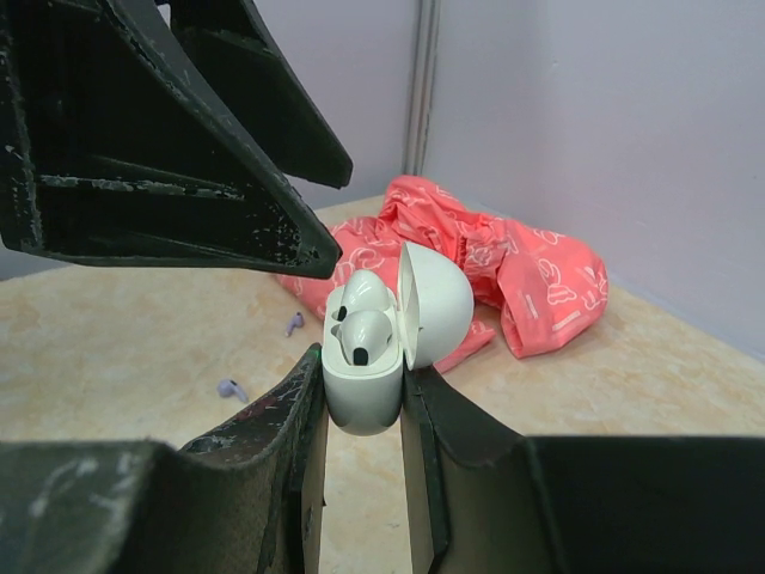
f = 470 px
1. Is pulling the lid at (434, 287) to the left in the photo a way to move it away from the pale purple earbud at (227, 388)?
1: yes
2: no
2
2. Suppose the seated white earbud at (365, 329) is pushed on its right side, camera view. Does it slide toward the pale purple earbud at (227, 388)?
1: no
2: yes
2
3. Printing this photo line by line beginning at the top, would the lid start printing later than the pale purple earbud at (227, 388)?
1: no
2: yes
1
4. In image coordinates where y increases downward, which object has the bigger y value: the pale purple earbud at (227, 388) or the lid?
1: the lid
2: the pale purple earbud
2
